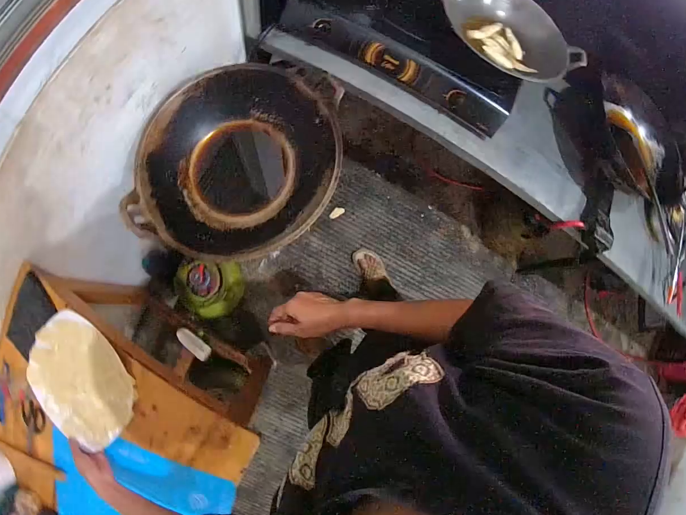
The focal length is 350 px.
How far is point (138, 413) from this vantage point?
1.612 ft

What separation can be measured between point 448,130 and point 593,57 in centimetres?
69.8

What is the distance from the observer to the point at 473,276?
4.787 ft

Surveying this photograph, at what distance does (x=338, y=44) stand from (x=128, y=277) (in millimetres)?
927

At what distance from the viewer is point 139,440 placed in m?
0.48

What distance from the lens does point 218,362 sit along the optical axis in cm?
109.2

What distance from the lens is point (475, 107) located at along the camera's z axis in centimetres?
81.4

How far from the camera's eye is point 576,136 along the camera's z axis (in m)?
0.94

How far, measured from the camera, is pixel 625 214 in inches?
36.63

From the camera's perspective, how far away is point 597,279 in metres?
1.50

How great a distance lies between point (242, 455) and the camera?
517mm

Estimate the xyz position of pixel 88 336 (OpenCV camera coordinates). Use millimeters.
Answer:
(-434, 139, 464)

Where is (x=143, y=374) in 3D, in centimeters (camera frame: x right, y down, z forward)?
(-34.1, 20.1, 49.7)

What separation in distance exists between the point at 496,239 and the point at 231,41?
1.37 meters

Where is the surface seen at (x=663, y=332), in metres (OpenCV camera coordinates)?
(1.974, 0.517, 1.437)
